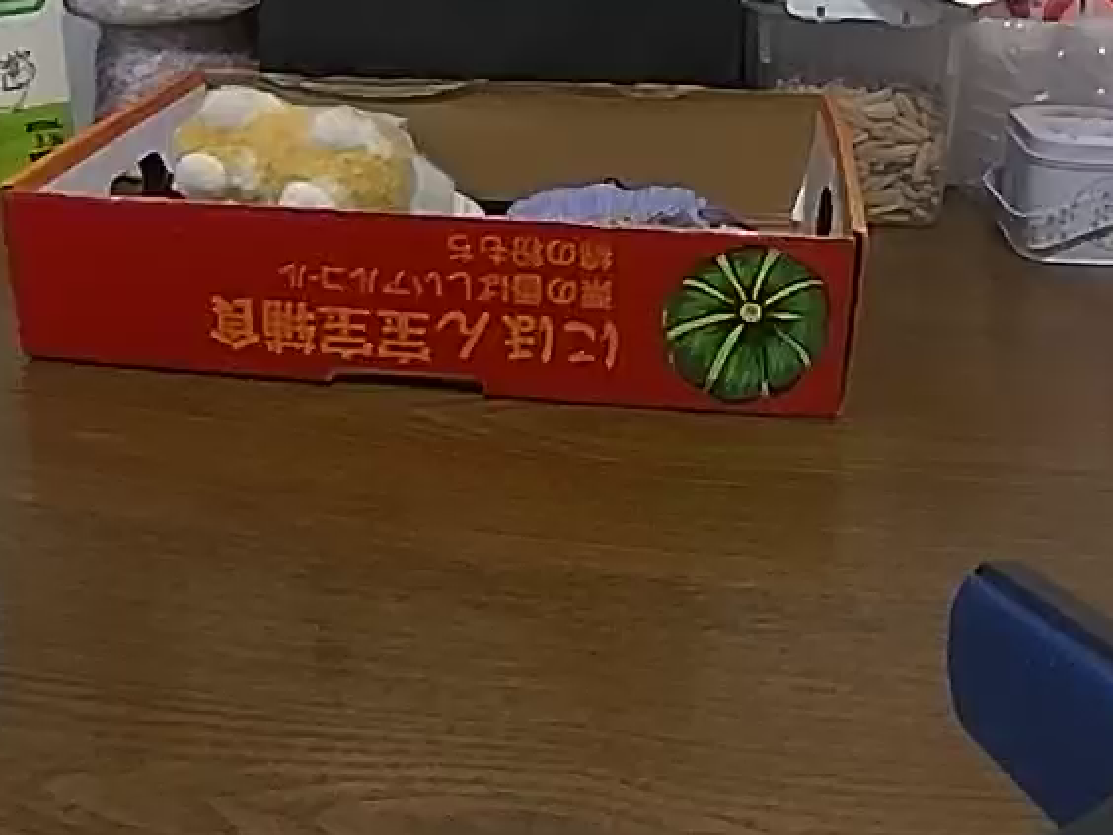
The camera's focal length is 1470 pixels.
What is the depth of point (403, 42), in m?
0.755
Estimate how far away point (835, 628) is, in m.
0.393
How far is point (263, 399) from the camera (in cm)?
54.1
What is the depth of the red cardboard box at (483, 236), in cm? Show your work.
Real span ~ 32.2 cm
Opposite edges: (0, 210), (861, 257)
Apparent span = sqrt((861 - 0)**2 + (257 - 210)**2) = 862 px
Distance from the camera = focal length * real span / apparent span = 1470 * 32.2 / 862 = 54.9 cm
